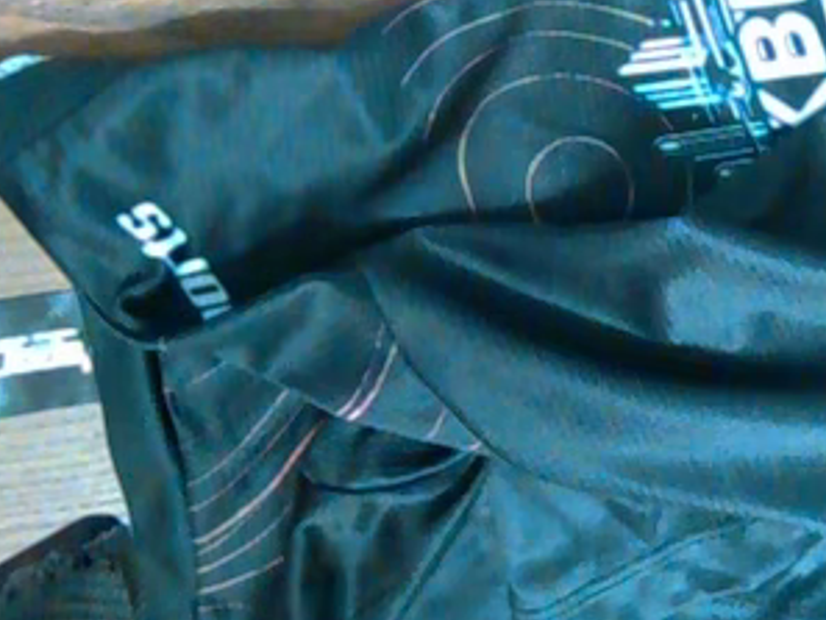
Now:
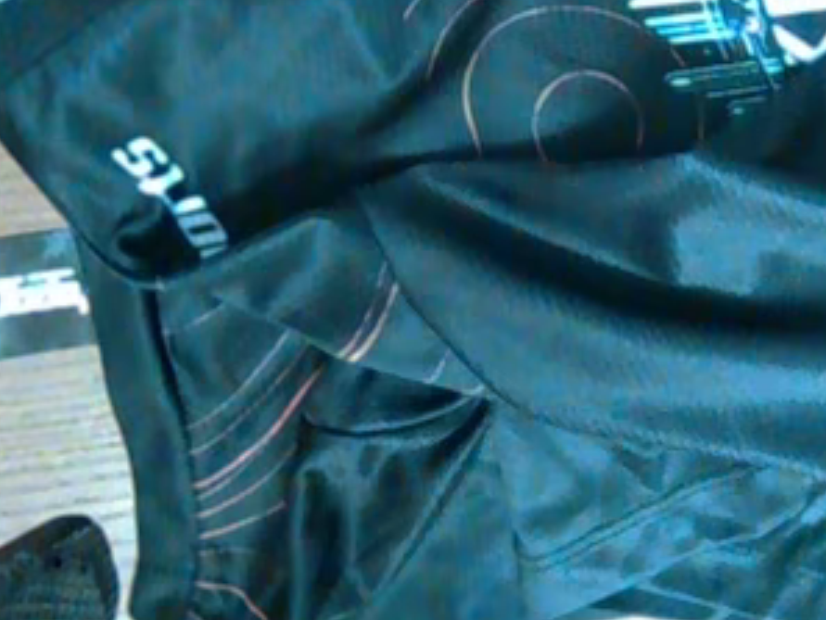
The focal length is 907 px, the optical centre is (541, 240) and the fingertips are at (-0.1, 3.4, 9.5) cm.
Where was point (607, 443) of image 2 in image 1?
[602, 498]
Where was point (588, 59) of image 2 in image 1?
[579, 125]
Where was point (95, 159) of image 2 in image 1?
[101, 224]
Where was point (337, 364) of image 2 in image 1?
[335, 422]
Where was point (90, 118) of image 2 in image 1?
[96, 184]
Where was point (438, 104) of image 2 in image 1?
[433, 169]
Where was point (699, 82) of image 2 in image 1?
[687, 145]
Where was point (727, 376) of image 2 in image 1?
[719, 432]
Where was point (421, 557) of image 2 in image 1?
[417, 611]
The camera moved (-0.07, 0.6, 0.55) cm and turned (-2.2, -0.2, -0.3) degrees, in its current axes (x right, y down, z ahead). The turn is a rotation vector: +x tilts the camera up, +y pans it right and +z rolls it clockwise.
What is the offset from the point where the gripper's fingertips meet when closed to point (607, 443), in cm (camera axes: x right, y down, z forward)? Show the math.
Same point in image 1: (602, 498)
Lens distortion: small
Corrected for the turn = (602, 498) rotated by (2.2, 0.2, 0.3) degrees = (603, 461)
Shift in y = 461 - 443 = 18 px
Pixels from centre = 461 - 240 = 221 px
Depth = (focal length * move down - pixels from centre * move ahead) / shift = (907 * 0.6 - 221 * 0.55) / 18 = (544.2 - 121.55) / 18 = 422.65 / 18 = 23.5 cm
Right of the camera = (x - centre x) * depth / focal length = (607 - 541) * 23.5 / 907 = 1.7 cm
Down from the camera = (y - centre y) * depth / focal length = (443 - 240) * 23.5 / 907 = 5.3 cm
From the fingertips = (right, down, depth) - fingertips = (1.7, 5.3, 23.5) - (-0.1, 3.4, 9.5) = (1.8, 1.9, 14.0) cm
Would closing now pinch that exact spot? no
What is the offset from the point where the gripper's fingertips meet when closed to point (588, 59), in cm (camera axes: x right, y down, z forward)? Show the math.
Same point in image 1: (579, 125)
Lens distortion: small
Corrected for the turn = (579, 125) rotated by (2.2, 0.2, 0.3) degrees = (583, 90)
Shift in y = 90 - 59 = 31 px
Pixels from centre = 90 - 240 = -150 px
Depth = (focal length * move down - pixels from centre * move ahead) / shift = (907 * 0.6 - (-150) * 0.55) / 31 = (544.2 - (-82.5)) / 31 = 626.7 / 31 = 20.2 cm
Right of the camera = (x - centre x) * depth / focal length = (588 - 541) * 20.2 / 907 = 1.0 cm
Down from the camera = (y - centre y) * depth / focal length = (59 - 240) * 20.2 / 907 = -4.0 cm
From the fingertips = (right, down, depth) - fingertips = (1.0, -4.0, 20.2) - (-0.1, 3.4, 9.5) = (1.1, -7.4, 10.7) cm
Would closing now pinch that exact spot? no
